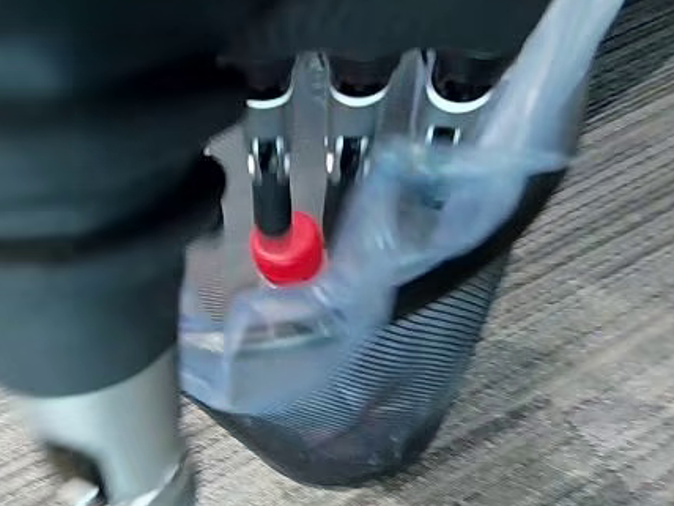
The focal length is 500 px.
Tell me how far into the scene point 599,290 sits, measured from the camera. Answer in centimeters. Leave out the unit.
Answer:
42
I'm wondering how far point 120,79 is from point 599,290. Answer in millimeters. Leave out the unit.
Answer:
425
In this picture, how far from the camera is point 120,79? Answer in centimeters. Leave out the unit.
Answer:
6
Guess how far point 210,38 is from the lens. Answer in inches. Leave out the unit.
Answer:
3
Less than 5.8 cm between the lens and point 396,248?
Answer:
no
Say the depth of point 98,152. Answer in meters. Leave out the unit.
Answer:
0.06
